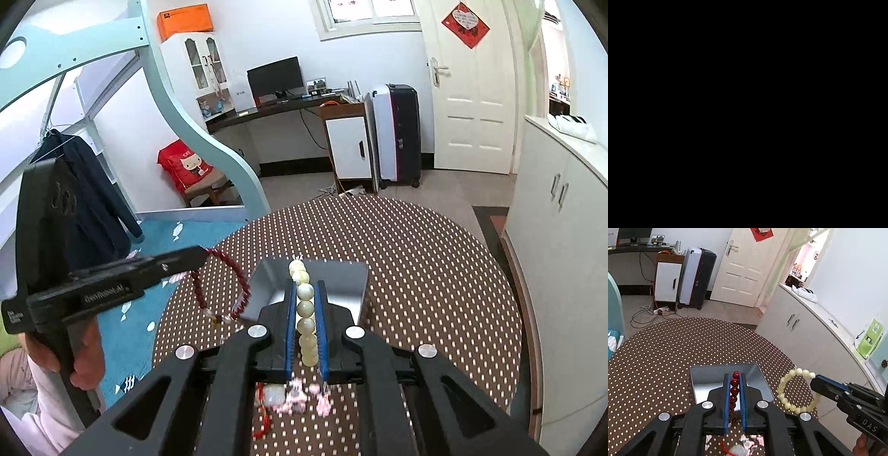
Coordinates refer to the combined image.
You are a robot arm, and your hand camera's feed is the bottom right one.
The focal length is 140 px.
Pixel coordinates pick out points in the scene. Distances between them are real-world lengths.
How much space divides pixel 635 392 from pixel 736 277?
212.2 cm

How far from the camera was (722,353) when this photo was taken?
14.79 inches

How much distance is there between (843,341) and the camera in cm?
75.8

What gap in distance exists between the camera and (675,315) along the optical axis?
1511 millimetres

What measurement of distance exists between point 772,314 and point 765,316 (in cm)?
11.1

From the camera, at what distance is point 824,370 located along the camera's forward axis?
0.88 metres

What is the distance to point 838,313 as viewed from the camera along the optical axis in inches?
47.34

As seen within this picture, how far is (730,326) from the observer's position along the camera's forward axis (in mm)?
486

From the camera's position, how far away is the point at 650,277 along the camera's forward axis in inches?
59.30

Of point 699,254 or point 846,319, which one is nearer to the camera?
point 846,319

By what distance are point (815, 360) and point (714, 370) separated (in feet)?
2.96

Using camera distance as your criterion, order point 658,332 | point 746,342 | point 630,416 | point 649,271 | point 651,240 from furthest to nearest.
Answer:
point 649,271 → point 651,240 → point 746,342 → point 658,332 → point 630,416

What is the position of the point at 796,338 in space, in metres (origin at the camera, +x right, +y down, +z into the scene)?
(0.404, -0.027, 1.116)

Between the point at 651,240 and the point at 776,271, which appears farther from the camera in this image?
the point at 776,271

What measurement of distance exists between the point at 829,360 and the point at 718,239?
1.98m

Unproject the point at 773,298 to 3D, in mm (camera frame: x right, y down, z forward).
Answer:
(261, -438, 1347)

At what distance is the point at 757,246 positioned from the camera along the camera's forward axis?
1740 mm
